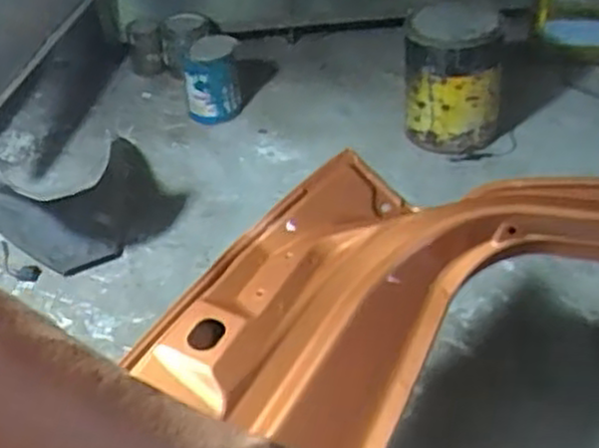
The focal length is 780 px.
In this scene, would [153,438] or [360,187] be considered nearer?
[153,438]

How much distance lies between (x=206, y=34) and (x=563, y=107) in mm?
674

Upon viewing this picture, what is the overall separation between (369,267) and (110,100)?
0.919 meters

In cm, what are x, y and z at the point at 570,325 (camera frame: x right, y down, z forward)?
(35.8, 13.4, 102.1)

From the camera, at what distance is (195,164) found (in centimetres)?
136.8

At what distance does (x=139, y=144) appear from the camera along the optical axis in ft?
4.695

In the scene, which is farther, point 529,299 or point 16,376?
point 529,299

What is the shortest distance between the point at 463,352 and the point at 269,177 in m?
0.469

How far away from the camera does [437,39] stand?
1282 millimetres

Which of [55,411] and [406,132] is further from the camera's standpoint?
[406,132]

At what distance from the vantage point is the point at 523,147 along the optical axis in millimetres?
1412

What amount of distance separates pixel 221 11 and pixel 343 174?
0.914 m

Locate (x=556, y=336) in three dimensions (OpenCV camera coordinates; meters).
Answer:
(0.328, 0.144, 0.986)

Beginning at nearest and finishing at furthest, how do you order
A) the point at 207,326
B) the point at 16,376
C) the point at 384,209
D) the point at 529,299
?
the point at 16,376 → the point at 207,326 → the point at 384,209 → the point at 529,299

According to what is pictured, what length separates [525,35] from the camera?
68.97 inches

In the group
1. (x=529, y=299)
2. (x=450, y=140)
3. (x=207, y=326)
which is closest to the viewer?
(x=207, y=326)

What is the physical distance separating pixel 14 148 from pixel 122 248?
1.378 ft

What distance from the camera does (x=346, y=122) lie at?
4.765 ft

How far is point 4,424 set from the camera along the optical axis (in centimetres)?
27.6

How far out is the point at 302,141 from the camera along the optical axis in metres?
1.392

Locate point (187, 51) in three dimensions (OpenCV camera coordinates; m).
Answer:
(-0.204, -0.316, 1.431)

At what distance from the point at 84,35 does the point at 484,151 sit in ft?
2.803

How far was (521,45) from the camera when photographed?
1678 mm
